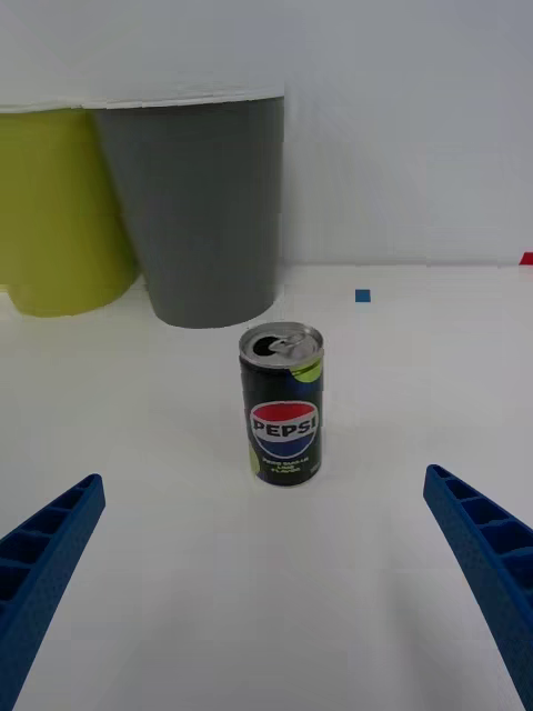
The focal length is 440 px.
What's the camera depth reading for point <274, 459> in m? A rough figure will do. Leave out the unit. 0.29
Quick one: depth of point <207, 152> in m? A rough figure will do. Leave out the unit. 0.38
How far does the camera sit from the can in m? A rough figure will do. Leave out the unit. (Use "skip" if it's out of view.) 0.26
